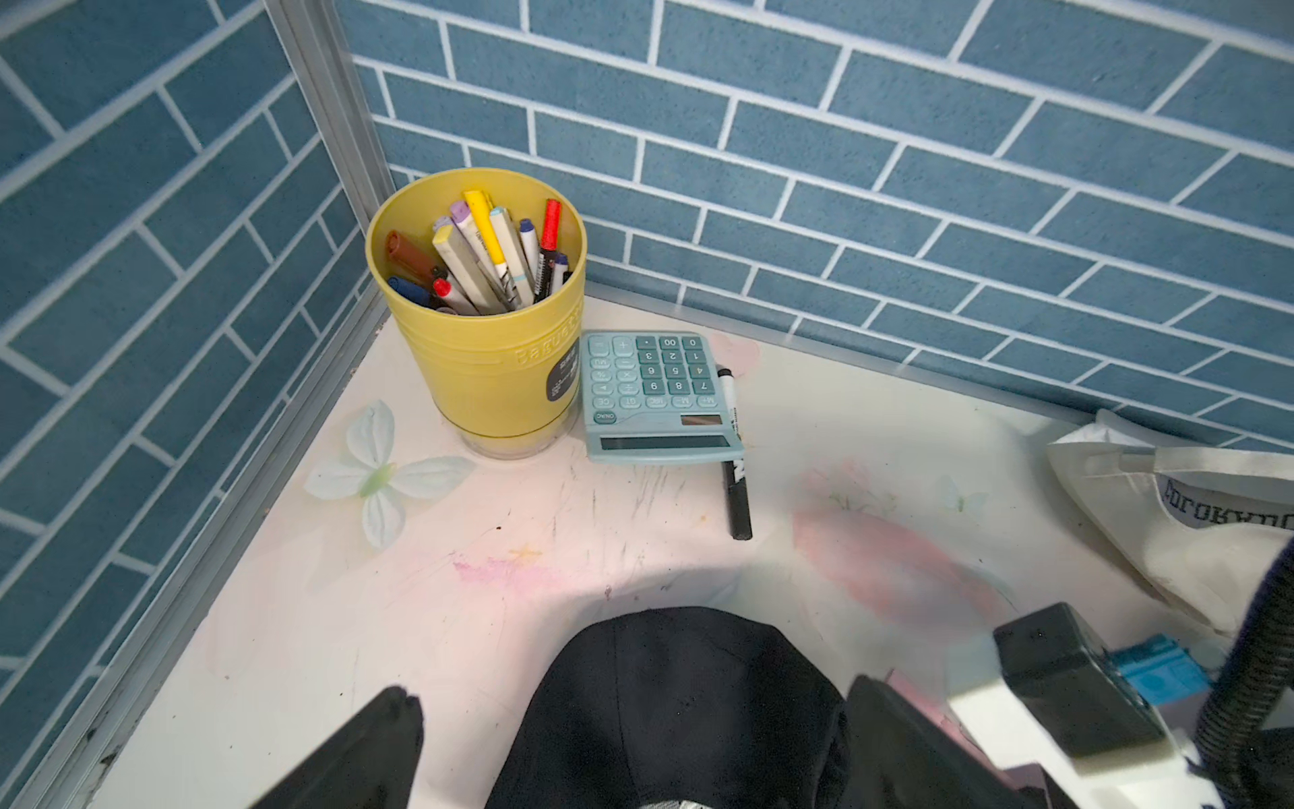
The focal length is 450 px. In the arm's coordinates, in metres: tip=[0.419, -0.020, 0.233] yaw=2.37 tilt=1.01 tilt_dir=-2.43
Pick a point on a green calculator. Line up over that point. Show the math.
Green calculator: pixel (658, 416)
Spot straight below the gripper: (583, 711)
Gap right in the picture ≈ 0.047 m
Gap up in the picture ≈ 0.190 m
Picture right, in the arm's axes = (cos(yaw), sin(yaw)) = (cos(2.37), sin(2.37)) = (-0.717, 0.697)
Picture up, in the arm's axes = (-sin(yaw), cos(yaw)) = (-0.697, -0.717)
Move = gap right · picture right + gap up · picture up = 0.047 · (-0.717, 0.697) + 0.190 · (-0.697, -0.717) = (-0.166, -0.103) m
Goal = tip + move = (0.419, -0.020) + (-0.166, -0.103) = (0.253, -0.123) m
Distance to move = √((-0.166)² + (-0.103)²) = 0.195 m
Lined up to begin with (within 0.02 m)? 0.195 ≥ 0.02, so no
